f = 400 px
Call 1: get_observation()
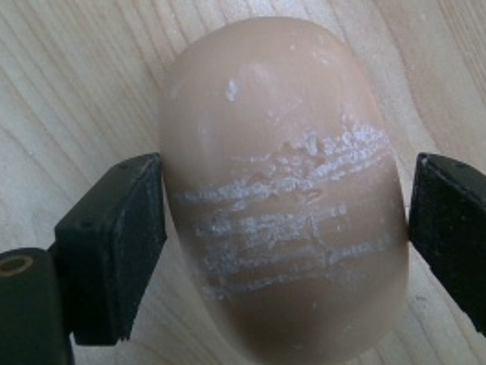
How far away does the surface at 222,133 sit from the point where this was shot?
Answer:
0.078m.
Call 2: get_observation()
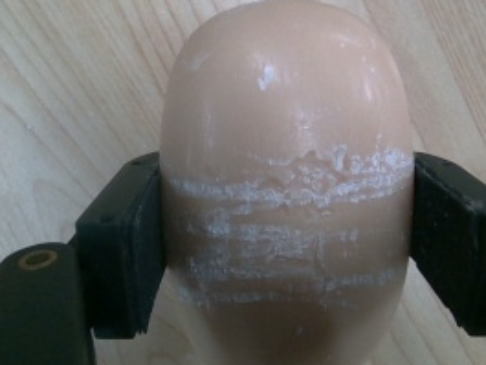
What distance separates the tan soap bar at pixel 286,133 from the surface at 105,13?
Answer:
0.076m.
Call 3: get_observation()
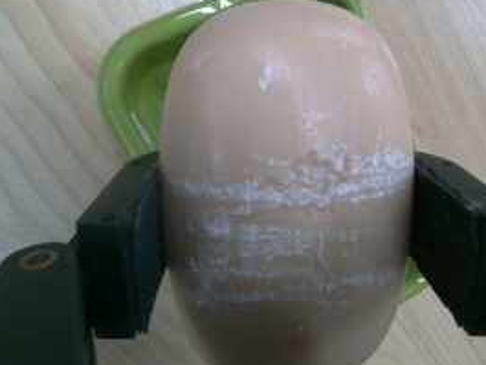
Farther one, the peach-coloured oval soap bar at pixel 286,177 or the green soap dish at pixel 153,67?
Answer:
The green soap dish.
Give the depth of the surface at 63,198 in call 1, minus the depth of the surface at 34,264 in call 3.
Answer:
0.047m.
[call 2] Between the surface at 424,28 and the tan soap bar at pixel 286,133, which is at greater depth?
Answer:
The surface at 424,28.
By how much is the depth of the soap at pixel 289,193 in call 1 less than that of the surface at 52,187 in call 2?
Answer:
0.047m.
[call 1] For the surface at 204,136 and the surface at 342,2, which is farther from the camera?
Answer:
The surface at 342,2.
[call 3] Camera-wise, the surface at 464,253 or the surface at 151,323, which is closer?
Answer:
The surface at 464,253.
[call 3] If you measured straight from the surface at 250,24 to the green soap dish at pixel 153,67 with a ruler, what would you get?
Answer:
0.066m.
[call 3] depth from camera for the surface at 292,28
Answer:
0.076m.
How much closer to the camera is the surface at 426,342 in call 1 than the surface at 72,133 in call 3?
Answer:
0.031m.
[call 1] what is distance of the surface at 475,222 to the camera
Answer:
0.070m.
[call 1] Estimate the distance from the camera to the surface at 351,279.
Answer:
0.081m.
